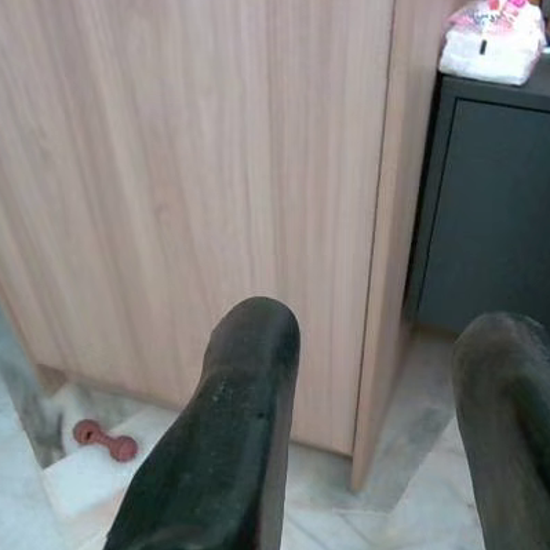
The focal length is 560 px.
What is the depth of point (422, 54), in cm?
49.7
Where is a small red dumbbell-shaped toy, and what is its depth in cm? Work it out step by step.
Pixel: (106, 436)
Endpoints: (74, 426), (135, 453)
Apparent size = √((135 - 74)² + (453 - 426)²) = 67 px
Real size ≈ 10.6 cm
Distance = focal length · real size / apparent size = 560 · 10.6 / 67 = 88.6 cm
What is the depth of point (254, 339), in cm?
8.9
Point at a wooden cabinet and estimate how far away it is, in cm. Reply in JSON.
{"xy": [168, 168], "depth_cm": 56.7}
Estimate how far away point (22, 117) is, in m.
0.583
